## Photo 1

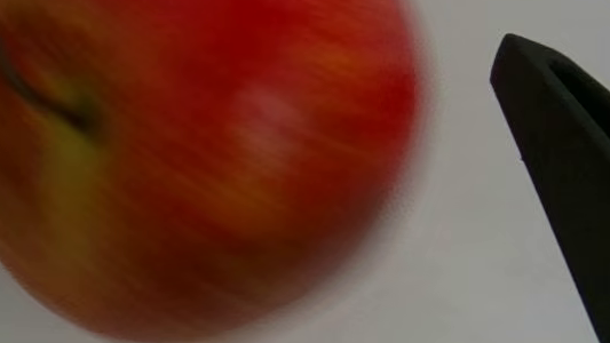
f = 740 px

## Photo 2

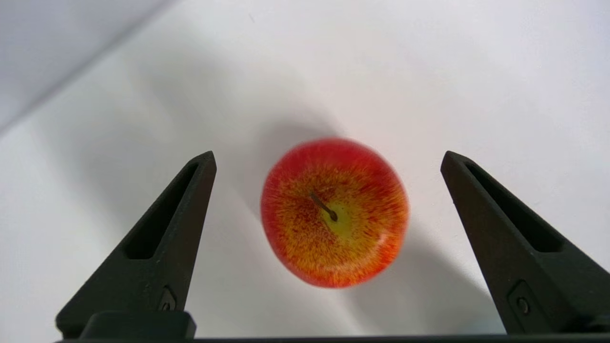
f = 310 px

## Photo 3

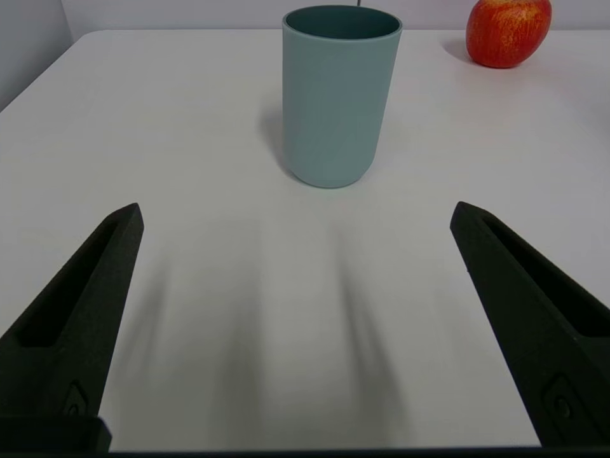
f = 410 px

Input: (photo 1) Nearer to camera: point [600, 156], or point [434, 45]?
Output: point [600, 156]
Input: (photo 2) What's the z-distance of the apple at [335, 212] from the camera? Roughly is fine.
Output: around 150 mm
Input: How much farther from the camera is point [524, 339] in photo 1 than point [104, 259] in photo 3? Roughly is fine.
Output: 101 mm
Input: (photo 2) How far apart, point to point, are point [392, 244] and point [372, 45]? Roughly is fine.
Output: around 158 mm
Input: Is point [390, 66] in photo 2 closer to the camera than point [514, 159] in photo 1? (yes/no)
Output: no
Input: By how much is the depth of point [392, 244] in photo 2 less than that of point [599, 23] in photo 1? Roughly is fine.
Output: 52 mm
